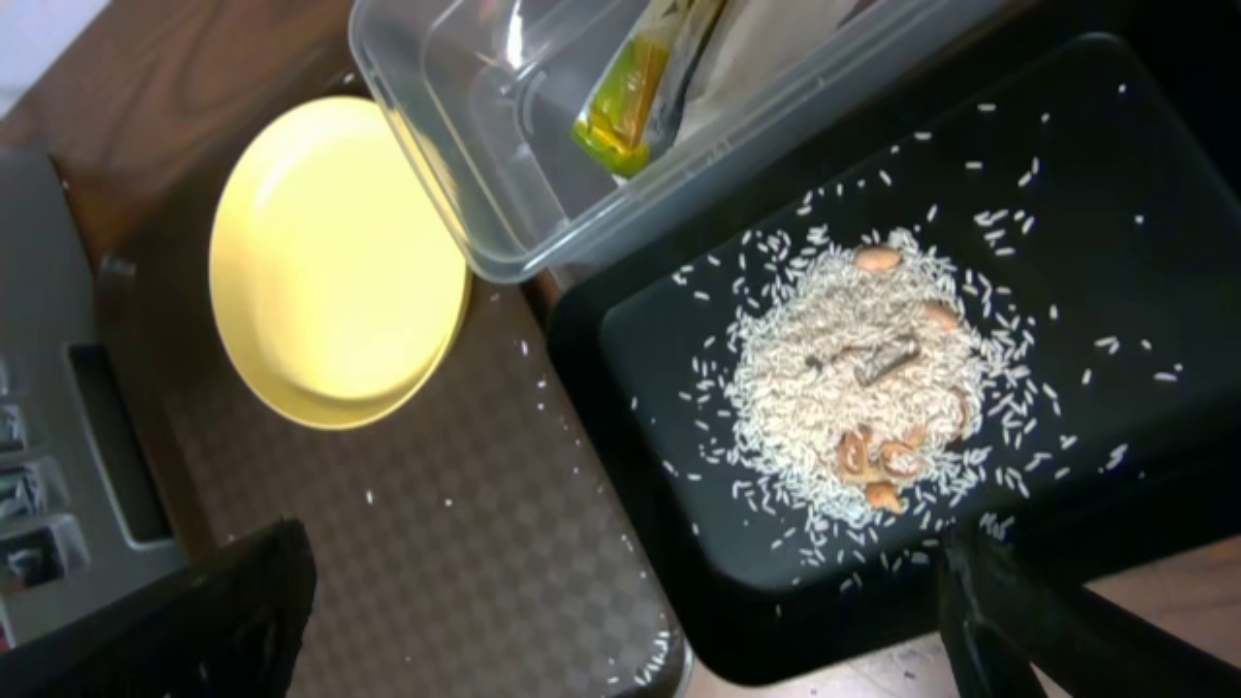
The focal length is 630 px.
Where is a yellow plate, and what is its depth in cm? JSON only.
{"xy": [338, 264], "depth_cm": 37.2}
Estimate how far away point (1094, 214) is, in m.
0.240
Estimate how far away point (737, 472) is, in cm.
29.3
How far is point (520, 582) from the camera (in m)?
0.335
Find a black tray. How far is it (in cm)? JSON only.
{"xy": [1139, 280], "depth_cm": 23.6}
